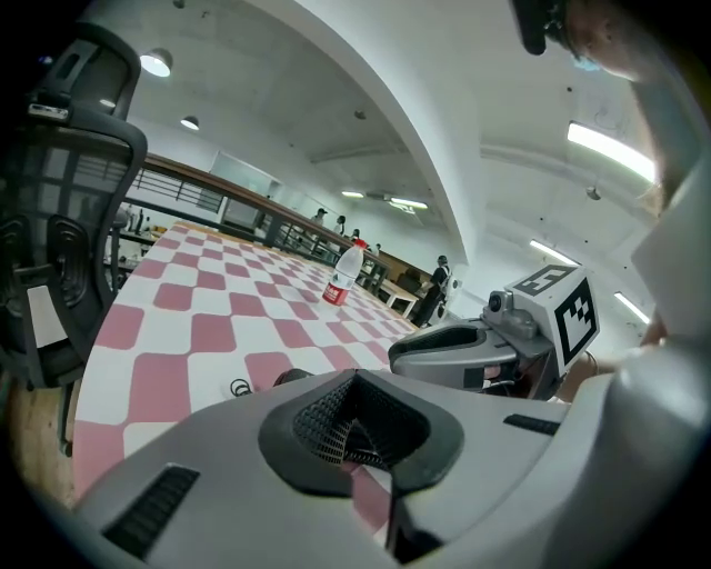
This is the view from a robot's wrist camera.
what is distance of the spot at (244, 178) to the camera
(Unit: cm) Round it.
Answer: 396 cm
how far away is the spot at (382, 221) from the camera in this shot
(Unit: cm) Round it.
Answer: 556 cm
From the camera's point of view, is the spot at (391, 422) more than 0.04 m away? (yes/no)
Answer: yes
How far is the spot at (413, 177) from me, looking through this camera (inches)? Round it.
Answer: 136 in
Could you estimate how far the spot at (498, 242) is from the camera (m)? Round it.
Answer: 3.62 m
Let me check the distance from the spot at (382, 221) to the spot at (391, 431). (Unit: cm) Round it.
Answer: 604 cm
